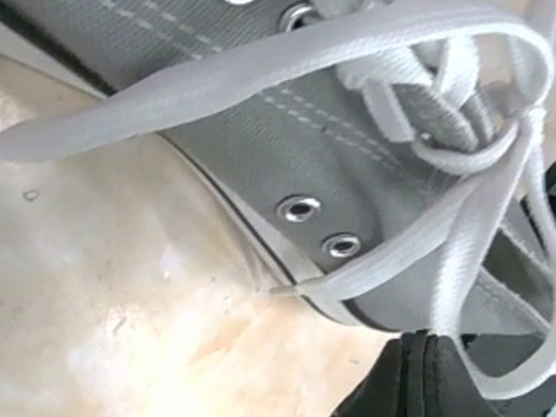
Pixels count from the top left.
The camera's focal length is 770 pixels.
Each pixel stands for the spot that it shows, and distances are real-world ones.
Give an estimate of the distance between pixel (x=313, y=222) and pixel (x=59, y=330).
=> 0.06 metres.
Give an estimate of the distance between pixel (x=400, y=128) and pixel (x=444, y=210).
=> 0.02 metres.
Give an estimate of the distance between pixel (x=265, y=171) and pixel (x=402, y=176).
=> 0.03 metres.
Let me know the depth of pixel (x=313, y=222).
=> 0.17 metres.
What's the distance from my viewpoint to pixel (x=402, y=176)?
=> 0.16 metres.
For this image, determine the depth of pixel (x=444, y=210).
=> 0.16 metres.
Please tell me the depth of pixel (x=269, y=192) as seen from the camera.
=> 0.16 metres.
